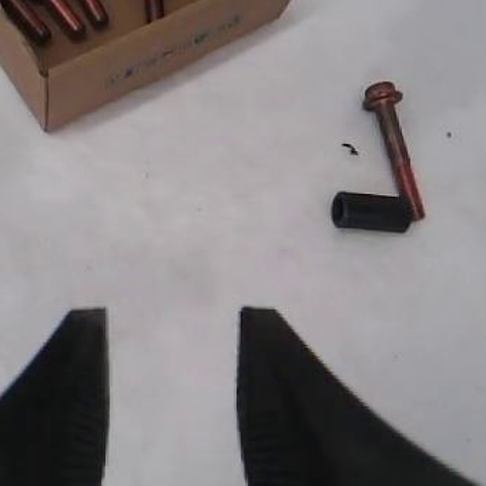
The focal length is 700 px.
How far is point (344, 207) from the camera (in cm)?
33.3
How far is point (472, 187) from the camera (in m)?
0.366
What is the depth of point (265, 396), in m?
0.094
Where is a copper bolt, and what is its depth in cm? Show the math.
Location: (381, 97)
Edges: (380, 83), (401, 195)
Size in pixels = √((401 − 380)² + (195 − 83)²) = 114 px
Physical size ≈ 5.9 cm
Distance from the camera = focal length × physical size / size in pixels = 700 × 5.9 / 114 = 36.2 cm
